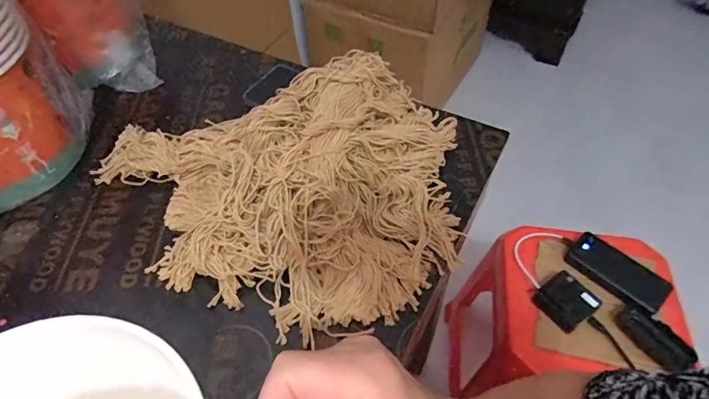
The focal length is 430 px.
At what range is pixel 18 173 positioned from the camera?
17.11 inches

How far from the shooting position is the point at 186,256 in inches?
15.33

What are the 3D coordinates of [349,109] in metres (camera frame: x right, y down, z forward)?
(-0.005, -0.090, 0.430)

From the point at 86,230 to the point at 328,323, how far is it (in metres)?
0.267

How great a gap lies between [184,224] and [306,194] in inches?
5.54

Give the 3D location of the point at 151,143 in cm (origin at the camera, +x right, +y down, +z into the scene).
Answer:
(-21.9, -6.0, 46.5)

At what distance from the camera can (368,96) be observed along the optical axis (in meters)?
0.450

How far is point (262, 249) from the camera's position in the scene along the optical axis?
1.226ft

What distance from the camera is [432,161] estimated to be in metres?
0.441

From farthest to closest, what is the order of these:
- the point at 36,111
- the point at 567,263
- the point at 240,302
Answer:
the point at 567,263 → the point at 36,111 → the point at 240,302

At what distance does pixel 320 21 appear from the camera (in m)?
1.500

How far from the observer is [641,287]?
28.34 inches

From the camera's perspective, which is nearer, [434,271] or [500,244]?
[434,271]

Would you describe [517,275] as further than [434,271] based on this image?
Yes

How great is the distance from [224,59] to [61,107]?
216mm

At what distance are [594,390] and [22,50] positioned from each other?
0.560 meters

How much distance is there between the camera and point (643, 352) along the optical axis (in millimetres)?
650

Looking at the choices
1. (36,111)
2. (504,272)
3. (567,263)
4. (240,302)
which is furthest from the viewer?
(504,272)

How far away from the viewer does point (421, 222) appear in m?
0.404

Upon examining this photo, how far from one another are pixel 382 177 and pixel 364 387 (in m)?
0.245

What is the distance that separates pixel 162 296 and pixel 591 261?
0.686 m

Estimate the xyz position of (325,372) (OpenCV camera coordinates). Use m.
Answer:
(-0.013, 0.079, 0.196)

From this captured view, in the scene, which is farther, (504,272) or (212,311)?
(504,272)
